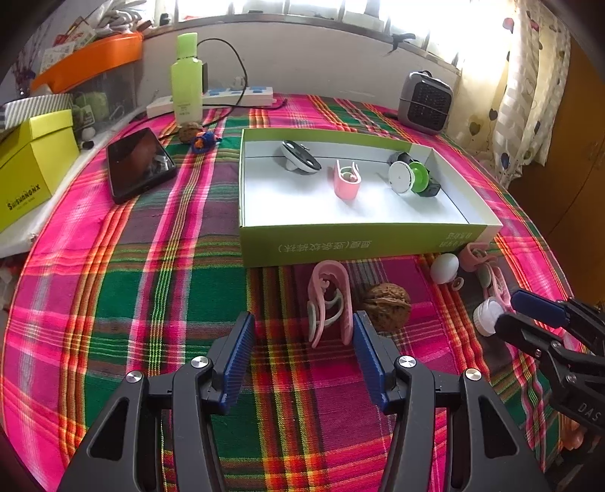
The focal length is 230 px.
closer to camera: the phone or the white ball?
the white ball
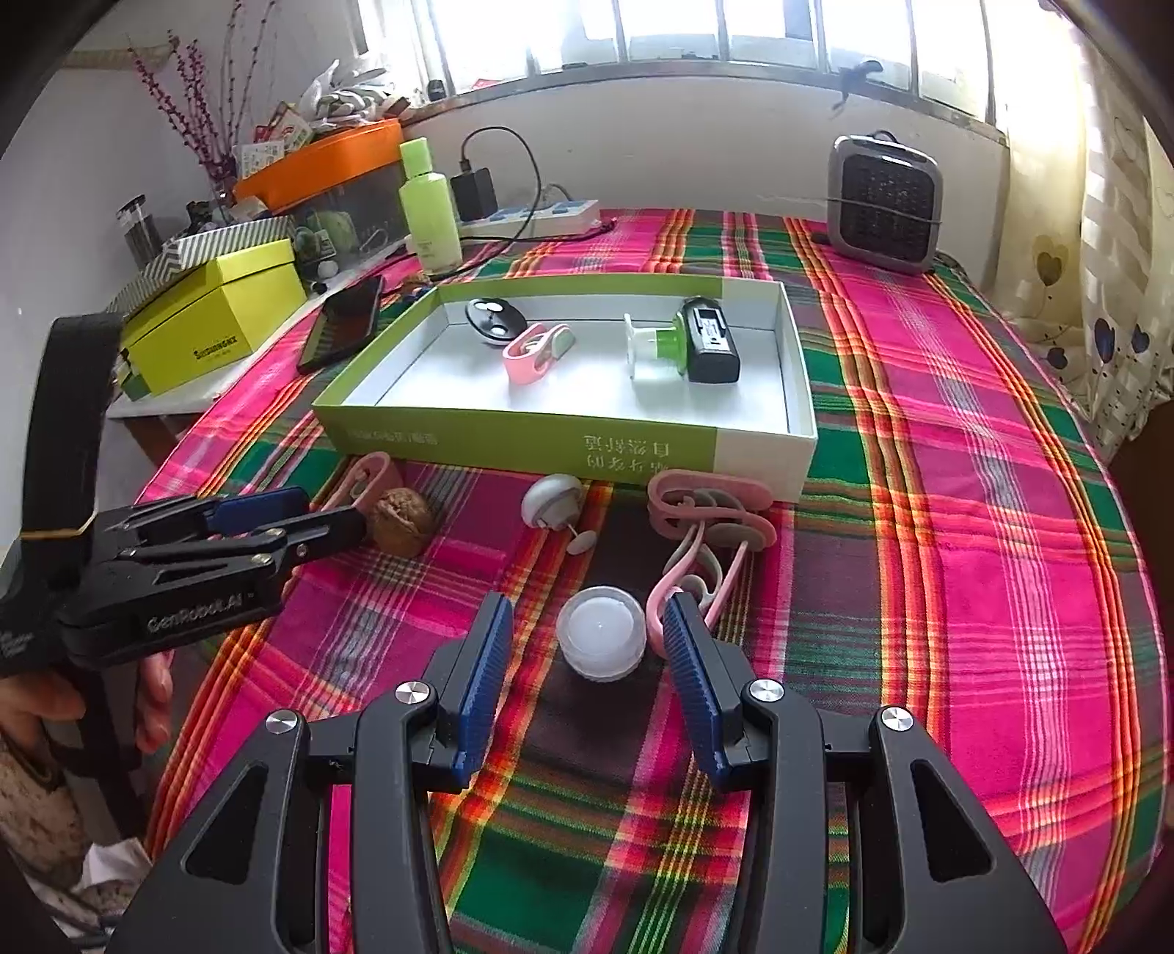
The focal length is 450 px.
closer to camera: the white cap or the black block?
the white cap
